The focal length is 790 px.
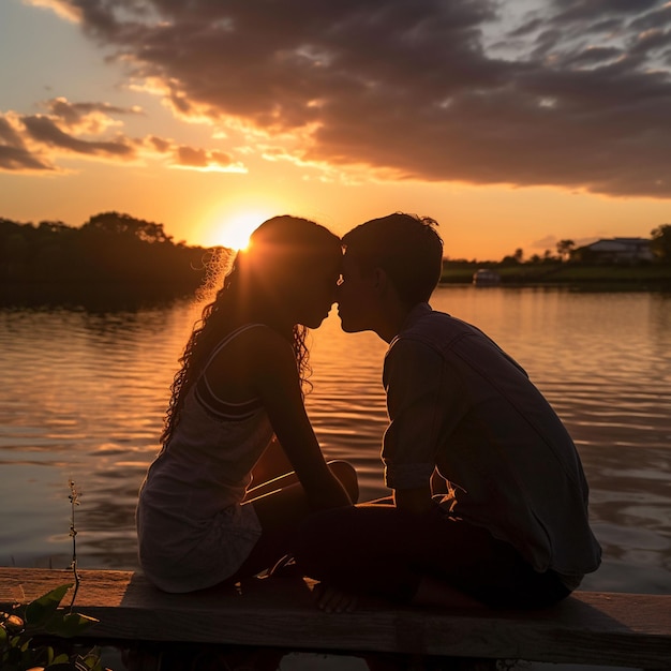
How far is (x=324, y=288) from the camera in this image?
360 centimetres

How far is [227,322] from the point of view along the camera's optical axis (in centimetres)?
362

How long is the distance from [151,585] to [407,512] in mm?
1190

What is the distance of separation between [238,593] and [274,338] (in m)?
1.11

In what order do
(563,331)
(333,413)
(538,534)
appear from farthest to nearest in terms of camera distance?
(563,331) → (333,413) → (538,534)

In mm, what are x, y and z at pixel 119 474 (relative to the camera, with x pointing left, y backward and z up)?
(2473, -9055, -1589)

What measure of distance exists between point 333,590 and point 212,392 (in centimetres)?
97

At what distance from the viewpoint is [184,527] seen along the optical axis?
3.39m

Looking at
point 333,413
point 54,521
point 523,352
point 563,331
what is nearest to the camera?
point 54,521

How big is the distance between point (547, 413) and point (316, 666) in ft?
7.84

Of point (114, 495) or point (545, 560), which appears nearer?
point (545, 560)

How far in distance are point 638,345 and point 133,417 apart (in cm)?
1827

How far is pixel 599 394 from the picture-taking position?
15.3 m

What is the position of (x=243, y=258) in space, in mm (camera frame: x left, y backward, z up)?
(425, -3668, 355)

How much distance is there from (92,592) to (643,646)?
87.6 inches

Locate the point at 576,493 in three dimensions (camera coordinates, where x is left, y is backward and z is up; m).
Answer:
(-0.95, -3.13, -0.63)

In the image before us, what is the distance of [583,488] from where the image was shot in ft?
10.5

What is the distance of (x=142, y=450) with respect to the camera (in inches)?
402

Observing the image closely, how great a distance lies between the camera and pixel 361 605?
10.6 ft

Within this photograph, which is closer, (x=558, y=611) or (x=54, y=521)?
(x=558, y=611)

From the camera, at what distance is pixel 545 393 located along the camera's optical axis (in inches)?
603

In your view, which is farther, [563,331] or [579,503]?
[563,331]

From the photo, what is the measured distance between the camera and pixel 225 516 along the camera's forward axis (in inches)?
137
